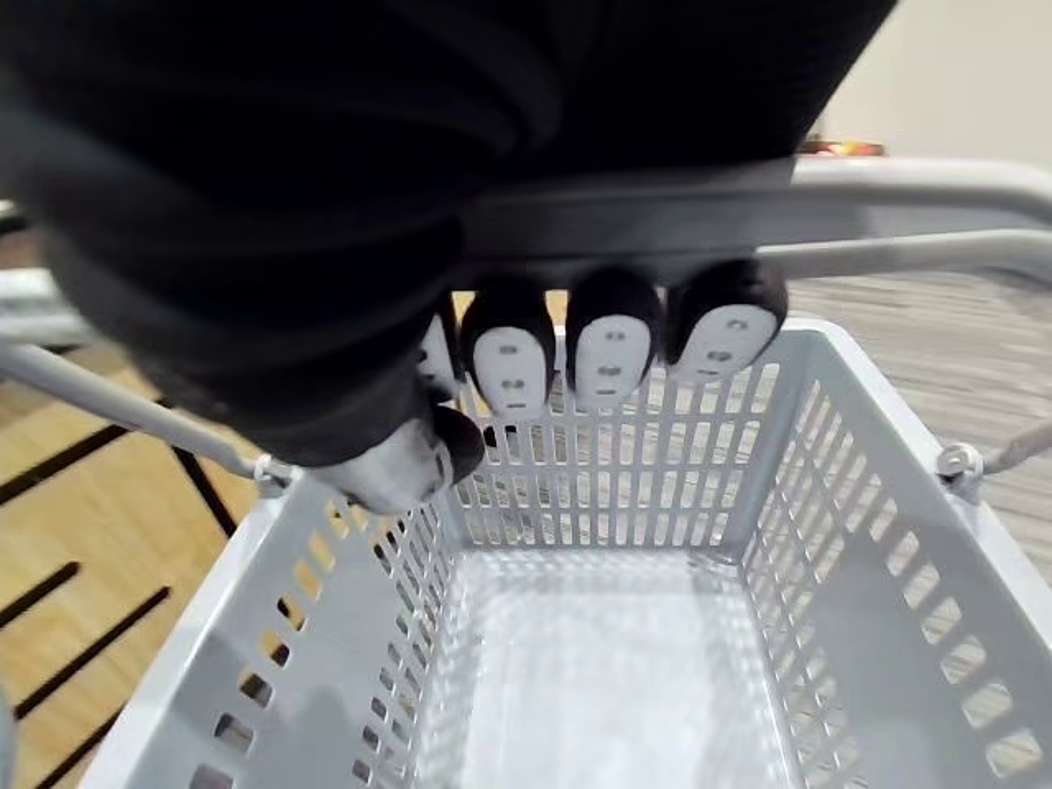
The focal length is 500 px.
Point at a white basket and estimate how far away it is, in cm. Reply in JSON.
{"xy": [729, 584], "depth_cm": 35.8}
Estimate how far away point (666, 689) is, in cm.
31.4
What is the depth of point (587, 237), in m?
0.075
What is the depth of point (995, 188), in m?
0.065
